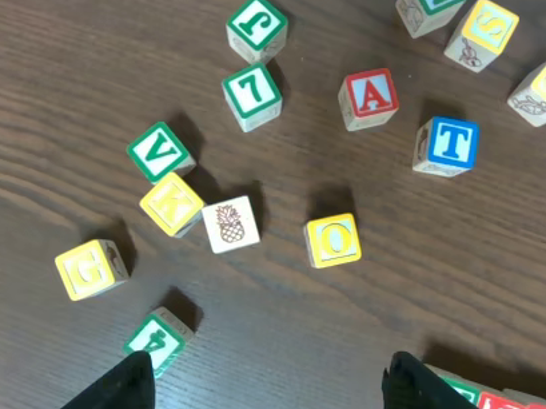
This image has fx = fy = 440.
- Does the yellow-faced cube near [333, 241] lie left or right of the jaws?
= right
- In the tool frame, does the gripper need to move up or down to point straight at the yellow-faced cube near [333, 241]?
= down
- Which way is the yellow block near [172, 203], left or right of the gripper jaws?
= left
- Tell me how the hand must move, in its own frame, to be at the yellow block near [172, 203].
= left by 5.8 cm, then down by 3.7 cm, then forward by 18.0 cm
